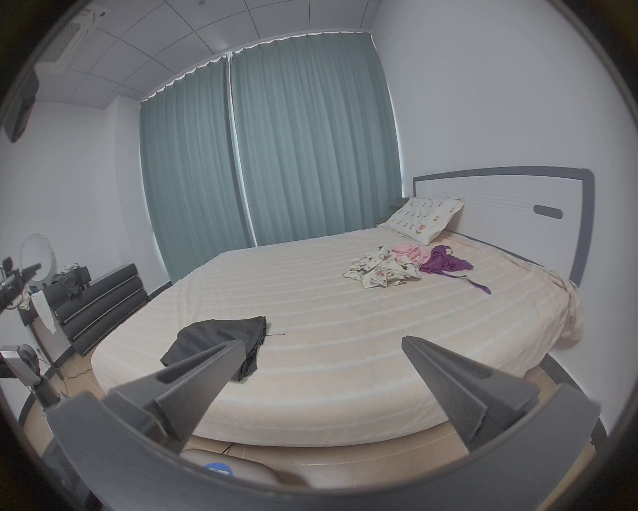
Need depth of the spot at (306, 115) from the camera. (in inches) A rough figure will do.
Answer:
60 inches
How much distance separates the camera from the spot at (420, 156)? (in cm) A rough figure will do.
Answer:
129 centimeters
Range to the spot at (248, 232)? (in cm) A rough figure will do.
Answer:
192 centimeters
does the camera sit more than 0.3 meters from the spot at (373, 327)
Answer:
yep
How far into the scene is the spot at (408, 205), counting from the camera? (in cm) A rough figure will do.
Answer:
144 centimeters
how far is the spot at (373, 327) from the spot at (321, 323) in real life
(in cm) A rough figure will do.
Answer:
16 centimeters
